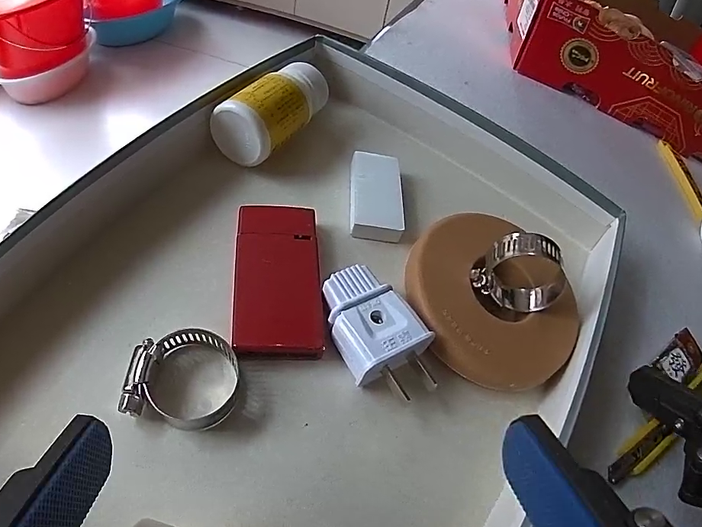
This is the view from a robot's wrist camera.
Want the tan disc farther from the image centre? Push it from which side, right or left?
left
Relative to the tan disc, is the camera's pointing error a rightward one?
no
